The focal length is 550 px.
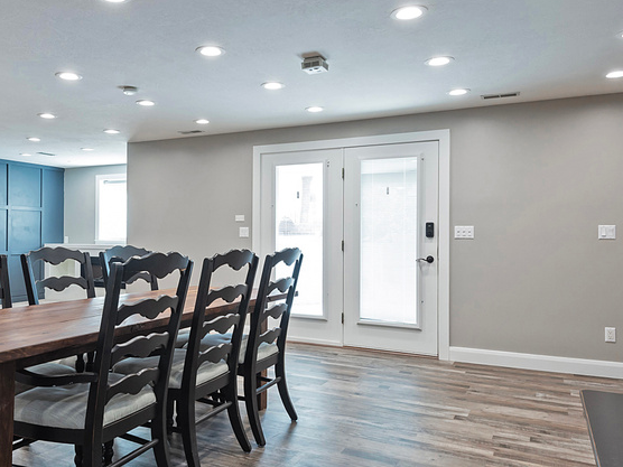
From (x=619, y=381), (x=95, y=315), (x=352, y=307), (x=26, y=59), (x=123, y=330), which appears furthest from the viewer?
(x=352, y=307)

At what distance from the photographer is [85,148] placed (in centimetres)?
695

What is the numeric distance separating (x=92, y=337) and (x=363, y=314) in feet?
11.8

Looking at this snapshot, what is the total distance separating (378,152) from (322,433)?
2.91 meters

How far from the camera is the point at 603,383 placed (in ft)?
14.0

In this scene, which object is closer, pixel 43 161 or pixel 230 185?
pixel 230 185

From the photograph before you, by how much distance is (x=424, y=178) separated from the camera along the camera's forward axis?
501 cm

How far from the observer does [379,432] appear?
305cm

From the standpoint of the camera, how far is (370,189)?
520 cm

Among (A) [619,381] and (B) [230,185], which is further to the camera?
(B) [230,185]

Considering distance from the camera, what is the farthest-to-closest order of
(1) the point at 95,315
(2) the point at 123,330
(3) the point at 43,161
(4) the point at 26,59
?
(3) the point at 43,161, (4) the point at 26,59, (1) the point at 95,315, (2) the point at 123,330

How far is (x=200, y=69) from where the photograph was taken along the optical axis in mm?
3655

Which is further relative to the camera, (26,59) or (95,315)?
(26,59)

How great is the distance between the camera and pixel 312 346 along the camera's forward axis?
213 inches

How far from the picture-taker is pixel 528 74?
3.89 metres

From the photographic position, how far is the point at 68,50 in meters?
3.23

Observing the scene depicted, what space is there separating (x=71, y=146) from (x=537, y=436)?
20.1ft

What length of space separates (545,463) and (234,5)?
2.67 m

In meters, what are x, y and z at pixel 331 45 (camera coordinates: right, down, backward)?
(0.10, -1.09, -3.23)

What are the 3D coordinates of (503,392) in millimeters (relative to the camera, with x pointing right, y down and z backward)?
(1344, 1128, -3932)

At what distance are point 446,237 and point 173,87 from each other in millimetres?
2638

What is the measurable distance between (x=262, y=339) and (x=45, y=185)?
726cm

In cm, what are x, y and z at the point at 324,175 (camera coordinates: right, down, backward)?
(11, -57, -541)
